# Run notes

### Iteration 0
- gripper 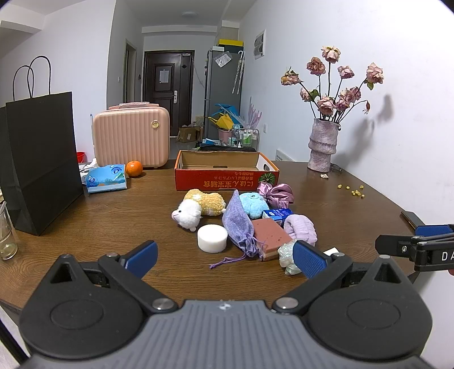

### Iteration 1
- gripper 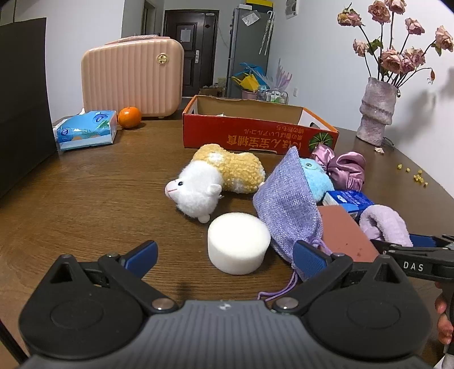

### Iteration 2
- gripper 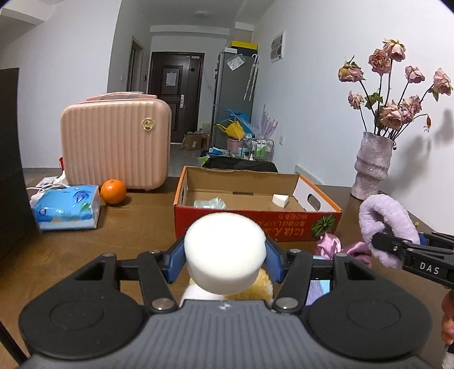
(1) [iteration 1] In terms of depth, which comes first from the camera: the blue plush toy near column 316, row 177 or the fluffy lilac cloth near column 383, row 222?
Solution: The fluffy lilac cloth, I think.
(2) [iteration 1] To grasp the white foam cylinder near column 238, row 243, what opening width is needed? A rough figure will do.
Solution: 0.06 m wide.
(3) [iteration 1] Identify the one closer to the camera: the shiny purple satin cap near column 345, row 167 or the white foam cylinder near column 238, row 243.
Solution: Closer: the white foam cylinder
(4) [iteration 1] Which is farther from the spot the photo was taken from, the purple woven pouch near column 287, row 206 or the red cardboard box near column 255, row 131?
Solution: That's the red cardboard box.
